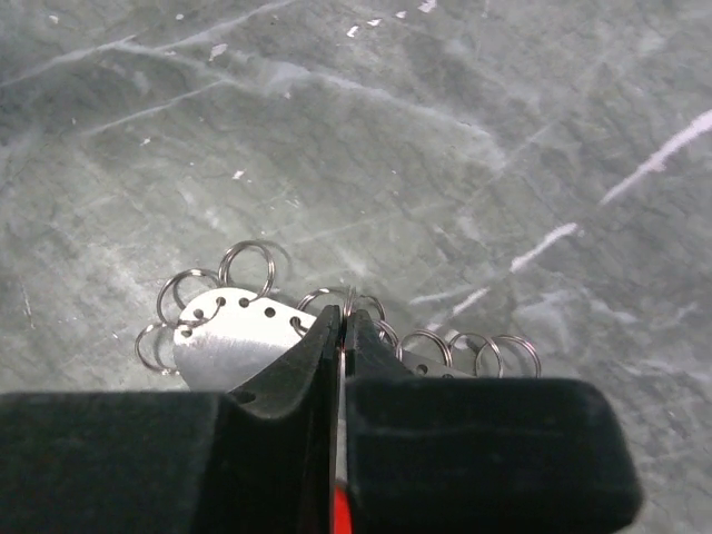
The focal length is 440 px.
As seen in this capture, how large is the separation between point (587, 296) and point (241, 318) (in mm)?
132

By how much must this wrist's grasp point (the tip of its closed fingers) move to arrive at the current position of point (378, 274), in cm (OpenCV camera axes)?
(0.9, -1.3, 1.9)

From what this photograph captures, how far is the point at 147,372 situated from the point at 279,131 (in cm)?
10.7

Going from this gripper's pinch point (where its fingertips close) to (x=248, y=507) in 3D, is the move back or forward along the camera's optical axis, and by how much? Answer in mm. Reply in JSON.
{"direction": "back", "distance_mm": 108}

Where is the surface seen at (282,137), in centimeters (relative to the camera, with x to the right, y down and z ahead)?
(-3.2, -4.9, 16.8)

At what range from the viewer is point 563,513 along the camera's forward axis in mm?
29

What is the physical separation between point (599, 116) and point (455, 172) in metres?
0.06

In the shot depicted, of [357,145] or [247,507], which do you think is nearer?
[247,507]

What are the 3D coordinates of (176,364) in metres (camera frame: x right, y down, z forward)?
(-0.071, 0.038, 0.164)

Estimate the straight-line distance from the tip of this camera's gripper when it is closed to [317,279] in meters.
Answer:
0.03

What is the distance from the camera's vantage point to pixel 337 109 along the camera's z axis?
168 millimetres

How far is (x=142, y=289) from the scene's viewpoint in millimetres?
169

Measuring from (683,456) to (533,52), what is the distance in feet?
0.55

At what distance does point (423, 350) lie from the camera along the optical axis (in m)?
0.17

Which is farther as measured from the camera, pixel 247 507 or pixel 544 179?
pixel 544 179

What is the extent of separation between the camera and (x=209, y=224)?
16.9 cm

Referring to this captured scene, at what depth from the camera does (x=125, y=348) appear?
17.0 centimetres

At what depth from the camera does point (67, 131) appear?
169 millimetres

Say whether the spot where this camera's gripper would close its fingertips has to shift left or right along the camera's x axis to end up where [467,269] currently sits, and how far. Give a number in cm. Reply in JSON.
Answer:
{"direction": "right", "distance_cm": 4.3}

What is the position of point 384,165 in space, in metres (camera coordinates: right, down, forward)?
(0.008, -0.038, 0.168)

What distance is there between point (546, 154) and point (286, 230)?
0.342 feet

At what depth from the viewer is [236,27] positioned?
16.8 centimetres

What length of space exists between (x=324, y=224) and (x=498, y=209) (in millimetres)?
67

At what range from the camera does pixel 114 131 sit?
0.17 metres

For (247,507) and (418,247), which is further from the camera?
(418,247)
